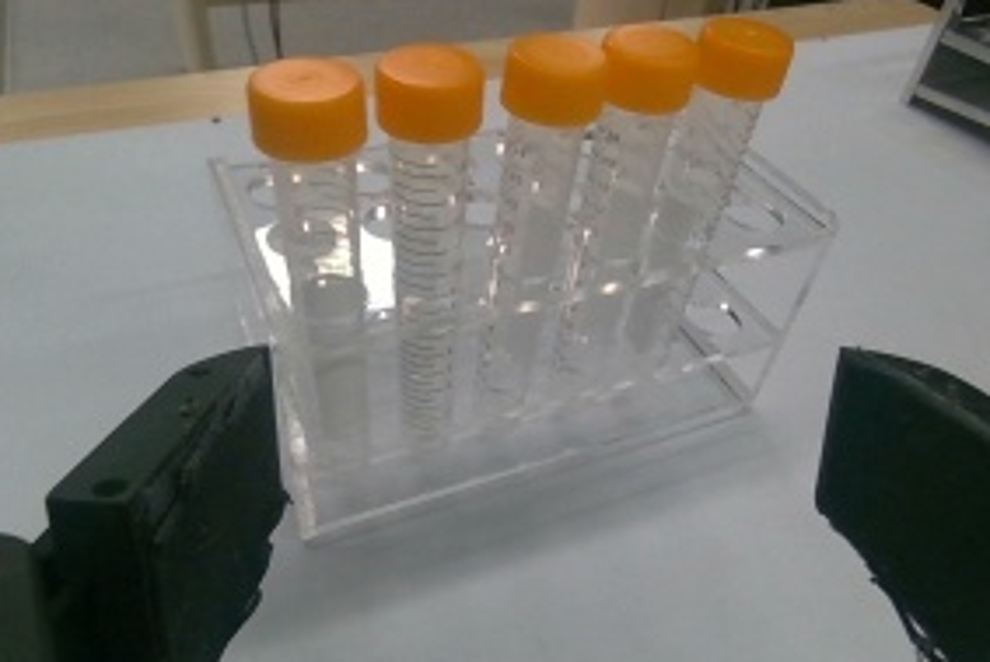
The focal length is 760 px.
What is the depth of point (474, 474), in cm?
22.5
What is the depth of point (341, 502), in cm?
21.2
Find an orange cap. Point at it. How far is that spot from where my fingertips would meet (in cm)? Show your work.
Where the fingertips would meet: at (538, 395), depth ≈ 11.2 cm
Orange cap: at (306, 92), depth ≈ 13.0 cm
Ahead = object depth - fingertip depth = 13.0 - 11.2 = 1.8 cm
Right of the fingertips ≈ -3.8 cm
Down from the fingertips ≈ -5.1 cm
Straight-line distance = √(ahead² + right² + down²) = √(1.8² + (-3.8)² + (-5.1)²) = 6.6 cm
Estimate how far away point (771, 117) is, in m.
0.415
